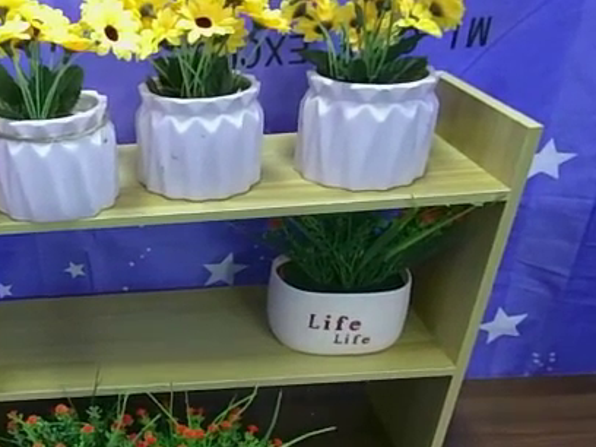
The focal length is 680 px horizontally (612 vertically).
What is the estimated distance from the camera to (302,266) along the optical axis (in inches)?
23.80

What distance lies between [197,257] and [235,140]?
238 mm

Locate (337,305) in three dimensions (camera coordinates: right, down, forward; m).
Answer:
(0.031, 0.075, 0.585)

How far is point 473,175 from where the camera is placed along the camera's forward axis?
0.540 metres

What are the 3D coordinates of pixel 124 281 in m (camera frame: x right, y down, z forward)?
(-0.171, 0.064, 0.676)

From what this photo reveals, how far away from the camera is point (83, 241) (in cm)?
63.9

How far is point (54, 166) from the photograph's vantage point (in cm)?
41.9

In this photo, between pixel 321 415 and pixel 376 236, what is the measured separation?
28.9 cm

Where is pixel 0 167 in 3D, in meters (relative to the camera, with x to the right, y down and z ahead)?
(-0.189, -0.043, 0.418)

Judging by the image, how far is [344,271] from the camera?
59.5 centimetres

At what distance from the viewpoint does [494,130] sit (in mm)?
537

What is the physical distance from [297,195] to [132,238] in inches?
8.37

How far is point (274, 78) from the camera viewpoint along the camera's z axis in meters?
0.613

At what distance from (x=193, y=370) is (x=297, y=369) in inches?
3.31

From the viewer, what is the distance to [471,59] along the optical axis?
2.166 ft

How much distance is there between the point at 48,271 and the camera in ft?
2.123
